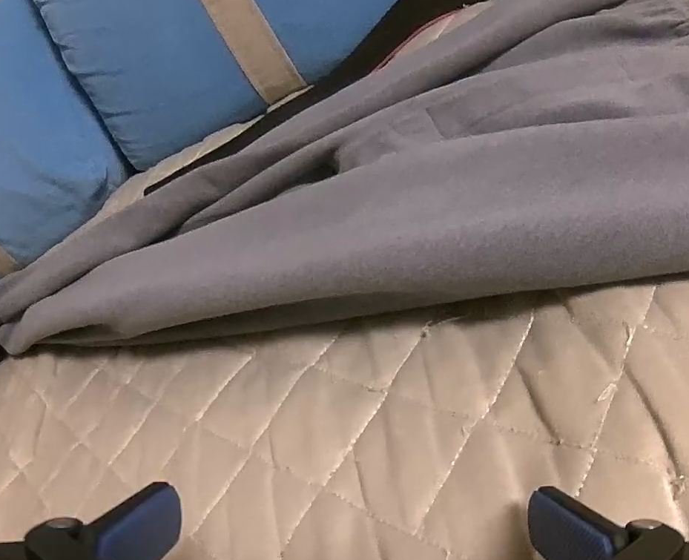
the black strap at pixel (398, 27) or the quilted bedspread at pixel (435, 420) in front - The quilted bedspread.
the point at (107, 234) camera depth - 15.3 inches.
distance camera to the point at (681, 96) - 9.1 inches.
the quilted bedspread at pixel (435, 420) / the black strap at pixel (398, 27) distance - 14.4 inches.
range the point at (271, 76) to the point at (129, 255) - 9.5 inches.
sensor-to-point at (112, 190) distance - 22.6 inches.
